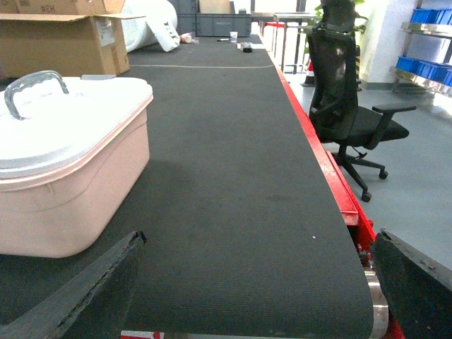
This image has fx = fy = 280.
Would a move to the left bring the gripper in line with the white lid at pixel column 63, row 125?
Yes
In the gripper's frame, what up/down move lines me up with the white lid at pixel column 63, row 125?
It's 4.5 cm down.
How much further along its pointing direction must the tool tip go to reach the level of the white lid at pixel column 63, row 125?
Still 24.1 cm.
